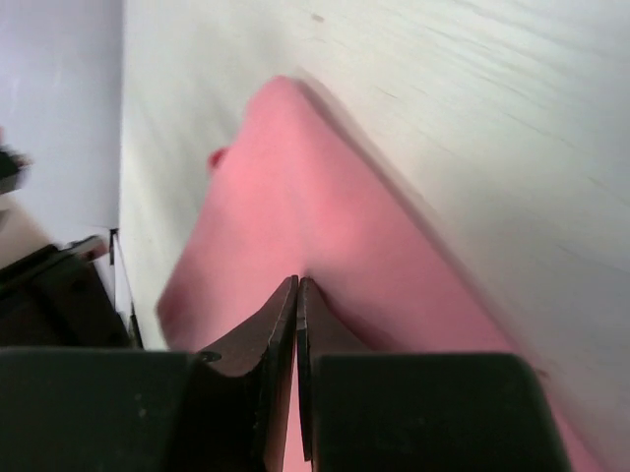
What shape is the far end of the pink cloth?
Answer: It narrows to a rounded tip.
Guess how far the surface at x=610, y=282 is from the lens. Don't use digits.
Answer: Three inches.
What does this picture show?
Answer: A close view of pink cloth lying on a pale surface, with dark gripper fingers at the bottom edge and a blurry dark object at the left.
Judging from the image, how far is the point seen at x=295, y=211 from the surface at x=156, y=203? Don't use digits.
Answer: Fourteen inches.
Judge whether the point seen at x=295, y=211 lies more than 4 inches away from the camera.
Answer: Yes.
